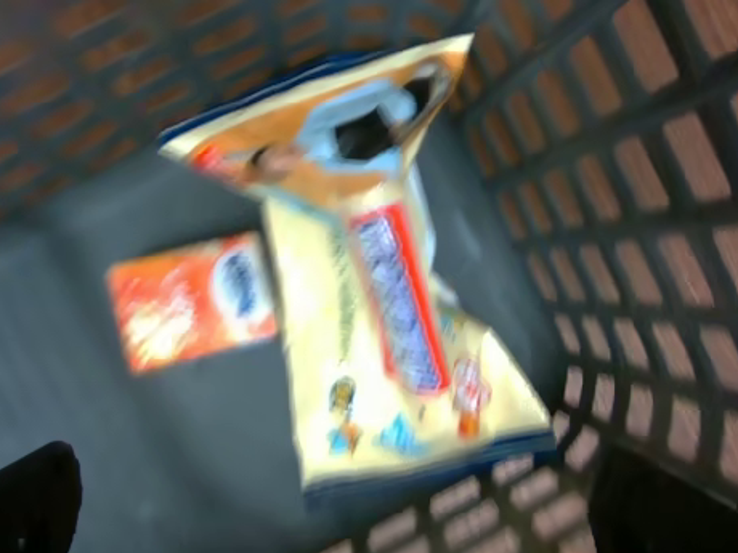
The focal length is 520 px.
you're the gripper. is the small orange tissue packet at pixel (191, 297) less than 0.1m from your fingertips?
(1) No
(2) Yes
(1) No
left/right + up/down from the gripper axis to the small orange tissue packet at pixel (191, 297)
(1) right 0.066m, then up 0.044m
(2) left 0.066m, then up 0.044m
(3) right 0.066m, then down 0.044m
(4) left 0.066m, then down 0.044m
(4) left 0.066m, then down 0.044m
